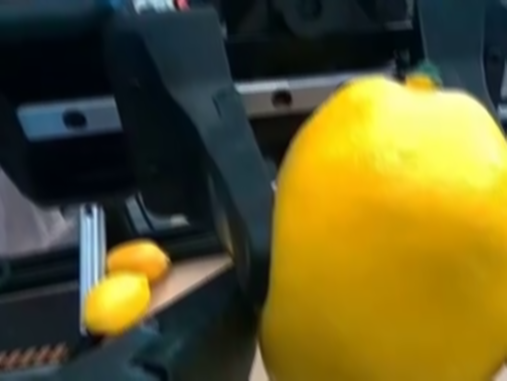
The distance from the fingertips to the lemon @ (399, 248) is 0.04 m.
